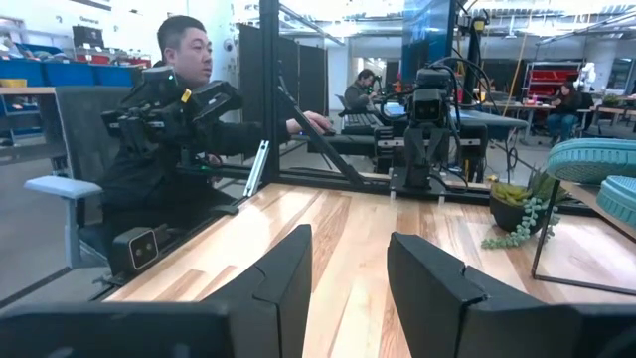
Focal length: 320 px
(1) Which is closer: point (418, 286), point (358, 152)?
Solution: point (418, 286)
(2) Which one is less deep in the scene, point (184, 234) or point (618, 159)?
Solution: point (618, 159)
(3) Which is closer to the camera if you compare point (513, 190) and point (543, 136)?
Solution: point (513, 190)
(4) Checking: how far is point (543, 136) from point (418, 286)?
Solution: about 6.16 m
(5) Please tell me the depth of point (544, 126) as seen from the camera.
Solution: about 4.92 m
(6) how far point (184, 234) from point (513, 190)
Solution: about 0.58 m
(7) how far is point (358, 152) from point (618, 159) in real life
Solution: about 0.85 m
